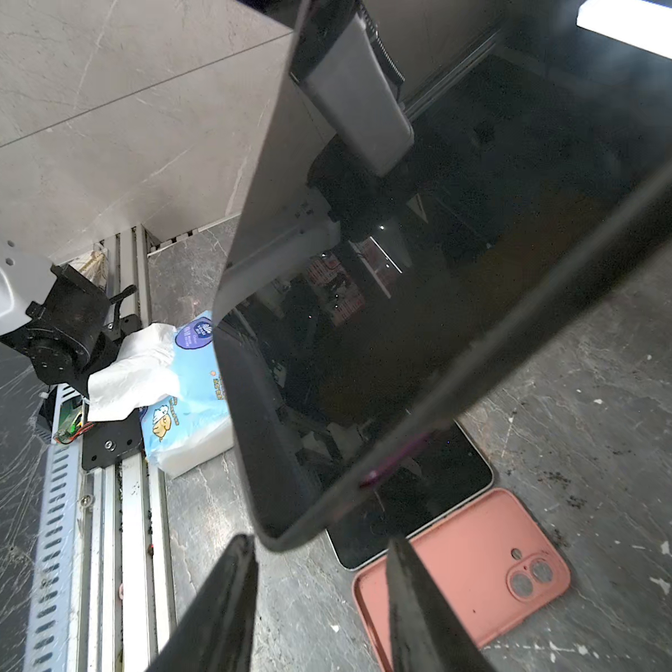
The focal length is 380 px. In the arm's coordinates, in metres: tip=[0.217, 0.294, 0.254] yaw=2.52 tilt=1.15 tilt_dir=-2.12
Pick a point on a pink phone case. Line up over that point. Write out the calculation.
Pink phone case: at (486, 549)
Spot straight below the gripper: (378, 625)
Gap right in the image ≈ 0.088 m
Gap up in the image ≈ 0.045 m
Image right, in the arm's axes = (cos(yaw), sin(yaw)) = (cos(2.52), sin(2.52)) = (-0.813, 0.582)
Image up, in the arm's axes = (-sin(yaw), cos(yaw)) = (-0.582, -0.813)
Move = gap right × image right + gap up × image up = 0.088 × (-0.813, 0.582) + 0.045 × (-0.582, -0.813) = (-0.098, 0.015) m
New position = tip + move = (0.217, 0.294) + (-0.098, 0.015) = (0.119, 0.309) m
Distance to move = √((-0.098)² + 0.015²) = 0.099 m
Lined up before moving (within 0.02 m)? 0.099 ≥ 0.02, so no
